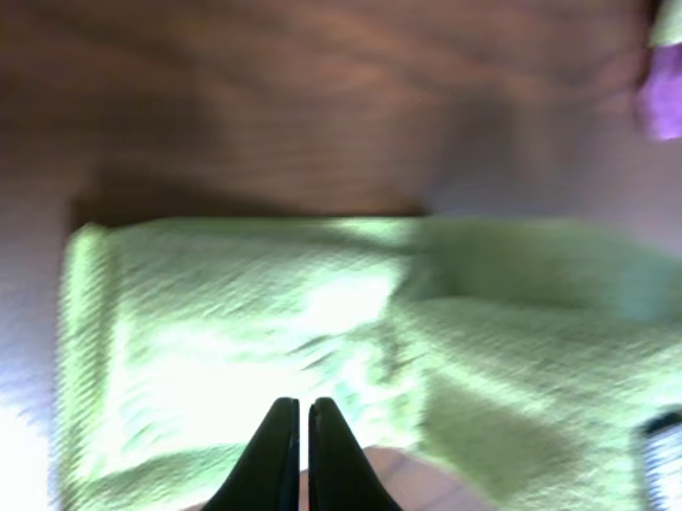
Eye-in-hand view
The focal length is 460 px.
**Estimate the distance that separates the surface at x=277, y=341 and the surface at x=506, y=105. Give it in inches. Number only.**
6.9

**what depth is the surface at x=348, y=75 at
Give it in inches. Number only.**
7.1

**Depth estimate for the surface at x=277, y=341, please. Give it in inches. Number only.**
6.8

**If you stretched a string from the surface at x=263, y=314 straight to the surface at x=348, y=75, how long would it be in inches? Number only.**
3.8

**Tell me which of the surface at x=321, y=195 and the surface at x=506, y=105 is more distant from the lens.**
surface at x=506, y=105

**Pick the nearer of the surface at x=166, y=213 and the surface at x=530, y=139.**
surface at x=166, y=213

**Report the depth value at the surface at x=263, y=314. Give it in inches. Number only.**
6.5

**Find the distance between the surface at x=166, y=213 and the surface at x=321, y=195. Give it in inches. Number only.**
2.5

